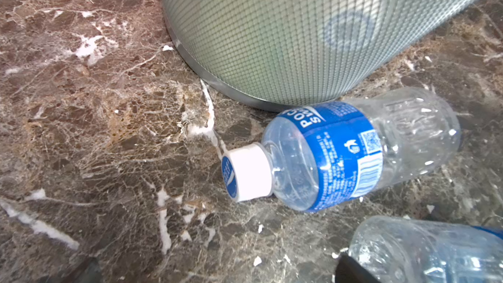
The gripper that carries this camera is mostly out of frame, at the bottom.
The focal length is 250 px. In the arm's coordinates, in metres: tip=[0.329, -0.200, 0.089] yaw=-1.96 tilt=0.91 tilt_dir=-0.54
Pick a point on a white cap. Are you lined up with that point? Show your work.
White cap: pixel (246, 167)
Where the gripper would land, going straight down: (192, 262)
Error right in the picture ≈ 0.024 m
Error up in the picture ≈ 0.047 m
Picture right, in the arm's axes = (cos(yaw), sin(yaw)) = (cos(-1.96), sin(-1.96)) = (-0.379, -0.925)
Picture up, in the arm's axes = (-sin(yaw), cos(yaw)) = (0.925, -0.379)
Move = error right · picture right + error up · picture up = 0.024 · (-0.379, -0.925) + 0.047 · (0.925, -0.379) = (0.034, -0.040) m
Goal = tip + move = (0.329, -0.200) + (0.034, -0.040) = (0.363, -0.240) m
Distance to move = √(0.034² + (-0.040)²) = 0.052 m
Lined up (within 0.02 m)? 0.052 ≥ 0.02, so no
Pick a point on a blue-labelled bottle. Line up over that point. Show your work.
Blue-labelled bottle: pixel (333, 151)
Where the gripper would land, going straight down: (192, 262)
Error right in the picture ≈ 0.070 m
Error up in the picture ≈ 0.053 m
Picture right, in the arm's axes = (cos(yaw), sin(yaw)) = (cos(-1.96), sin(-1.96)) = (-0.379, -0.925)
Picture up, in the arm's axes = (-sin(yaw), cos(yaw)) = (0.925, -0.379)
Move = error right · picture right + error up · picture up = 0.070 · (-0.379, -0.925) + 0.053 · (0.925, -0.379) = (0.022, -0.085) m
Goal = tip + move = (0.329, -0.200) + (0.022, -0.085) = (0.351, -0.285) m
Distance to move = √(0.022² + (-0.085)²) = 0.088 m
Already lined up (within 0.02 m)? 0.088 ≥ 0.02, so no
